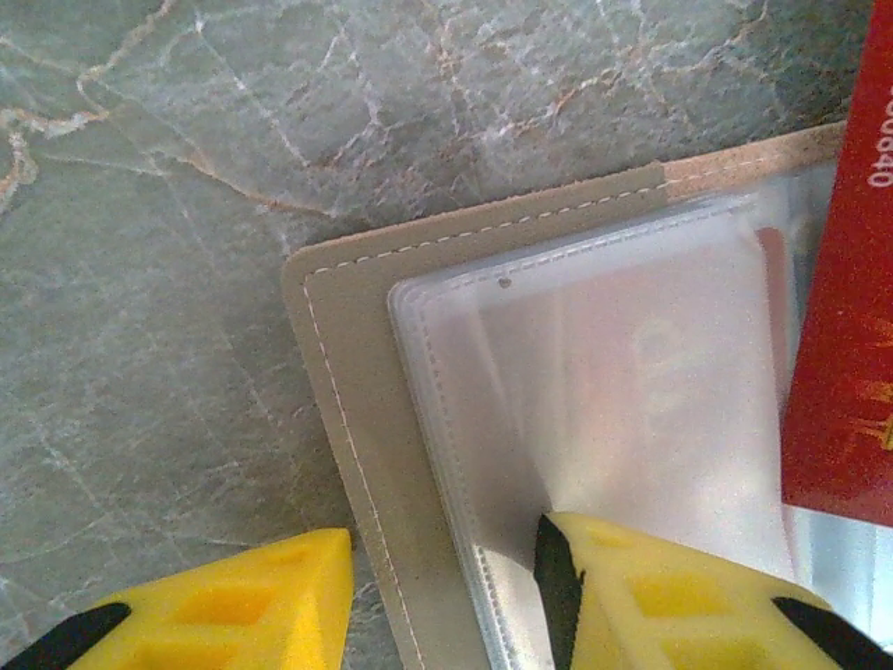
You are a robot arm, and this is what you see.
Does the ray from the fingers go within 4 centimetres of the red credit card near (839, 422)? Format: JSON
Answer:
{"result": false}
